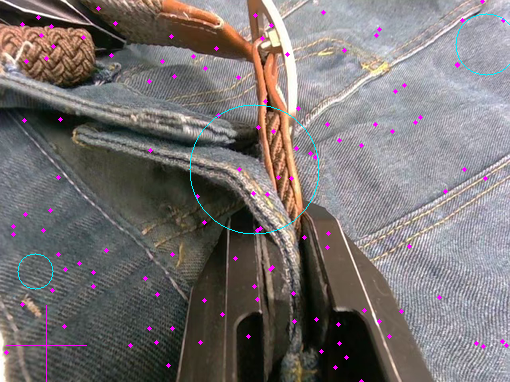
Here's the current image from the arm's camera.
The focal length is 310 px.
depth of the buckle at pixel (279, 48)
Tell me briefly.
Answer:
Somewhere near 3.6 in.
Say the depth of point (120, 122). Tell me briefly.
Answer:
Point (120, 122) sits about 3.2 in away.
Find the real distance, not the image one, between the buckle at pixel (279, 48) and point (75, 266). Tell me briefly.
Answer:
Estimated: 3.3 in.
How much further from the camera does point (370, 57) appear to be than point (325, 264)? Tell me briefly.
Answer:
About 3.5 in further away.
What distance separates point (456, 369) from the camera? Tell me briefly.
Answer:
I'd say 3.2 in.
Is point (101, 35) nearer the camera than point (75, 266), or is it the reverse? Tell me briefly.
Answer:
Point (75, 266), I think.
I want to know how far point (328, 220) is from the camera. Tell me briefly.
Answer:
I'd say 2.9 in.
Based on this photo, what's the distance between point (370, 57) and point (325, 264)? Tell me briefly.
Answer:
Around 5.0 in, point to point.
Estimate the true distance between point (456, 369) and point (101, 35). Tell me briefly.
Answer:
Around 6.0 in, point to point.
